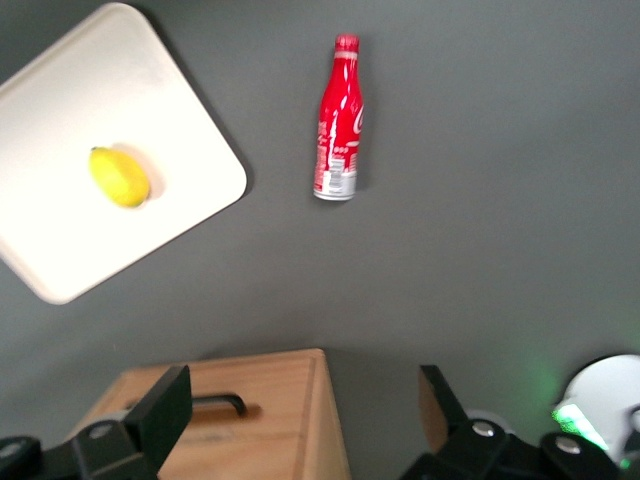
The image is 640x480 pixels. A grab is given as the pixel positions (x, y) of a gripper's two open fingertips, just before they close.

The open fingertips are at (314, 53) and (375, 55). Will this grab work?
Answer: No

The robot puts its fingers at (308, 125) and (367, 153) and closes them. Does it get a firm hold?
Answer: Yes

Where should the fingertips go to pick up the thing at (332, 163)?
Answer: [[310, 118], [368, 123]]

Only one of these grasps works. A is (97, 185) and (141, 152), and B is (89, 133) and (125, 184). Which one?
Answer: A

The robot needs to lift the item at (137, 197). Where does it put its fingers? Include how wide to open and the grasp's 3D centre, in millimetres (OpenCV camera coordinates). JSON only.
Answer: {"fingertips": [[94, 186], [152, 160]], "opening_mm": 89, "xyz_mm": [-258, -86, 491]}

